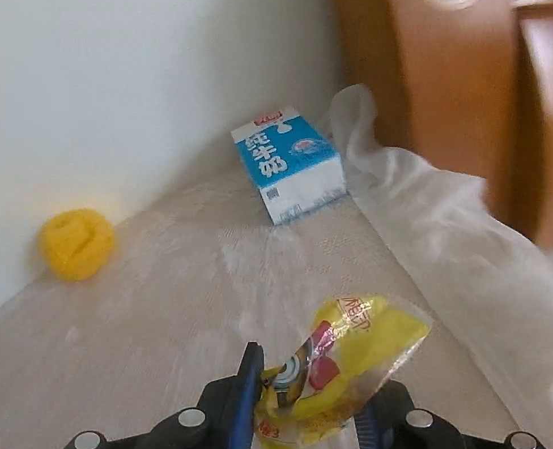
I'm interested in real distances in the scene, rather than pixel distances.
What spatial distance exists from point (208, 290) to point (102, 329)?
0.298 feet

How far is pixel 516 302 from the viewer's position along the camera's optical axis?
0.143 metres

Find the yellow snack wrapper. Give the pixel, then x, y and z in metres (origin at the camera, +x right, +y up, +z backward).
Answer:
(334,375), at (0.015, -0.040, -0.086)

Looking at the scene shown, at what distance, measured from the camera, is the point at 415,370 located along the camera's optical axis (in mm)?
149

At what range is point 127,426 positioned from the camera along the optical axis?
170 mm

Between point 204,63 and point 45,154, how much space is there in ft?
0.531

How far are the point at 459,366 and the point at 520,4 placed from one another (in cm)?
26.9

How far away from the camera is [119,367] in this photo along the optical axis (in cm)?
20.1

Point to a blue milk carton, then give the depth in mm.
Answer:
(291, 166), 225 mm

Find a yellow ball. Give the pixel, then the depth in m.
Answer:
[77,245], 0.259 m

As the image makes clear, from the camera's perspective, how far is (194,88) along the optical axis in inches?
10.91

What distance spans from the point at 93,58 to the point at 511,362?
34.6 cm

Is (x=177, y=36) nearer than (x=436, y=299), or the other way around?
(x=436, y=299)

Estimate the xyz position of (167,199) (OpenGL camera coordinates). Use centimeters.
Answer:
(-10.1, 2.5, -31.3)

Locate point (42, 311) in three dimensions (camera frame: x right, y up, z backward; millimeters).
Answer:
(-220, -72, -264)

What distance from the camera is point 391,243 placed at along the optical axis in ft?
0.676

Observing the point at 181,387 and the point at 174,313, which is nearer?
the point at 181,387

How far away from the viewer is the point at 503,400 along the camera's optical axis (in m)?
0.122

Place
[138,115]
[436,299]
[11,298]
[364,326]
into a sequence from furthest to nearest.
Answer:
[11,298] → [138,115] → [436,299] → [364,326]

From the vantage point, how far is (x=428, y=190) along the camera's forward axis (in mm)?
217
